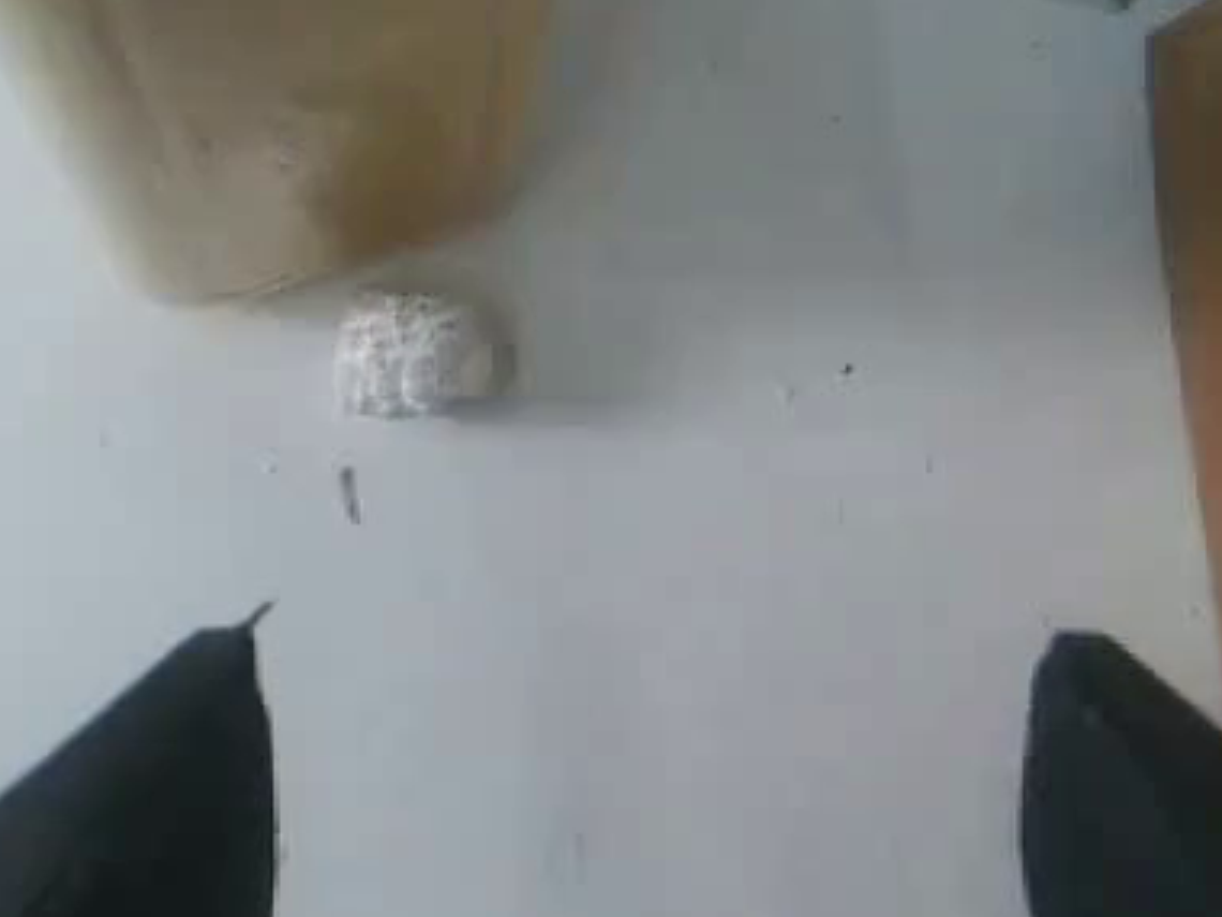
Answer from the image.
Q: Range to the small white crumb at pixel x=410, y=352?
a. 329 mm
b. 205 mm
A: b. 205 mm
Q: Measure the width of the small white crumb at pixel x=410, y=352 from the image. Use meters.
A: 0.016 m.
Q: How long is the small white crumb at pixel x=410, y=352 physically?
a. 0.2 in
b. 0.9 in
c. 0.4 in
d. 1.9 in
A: b. 0.9 in
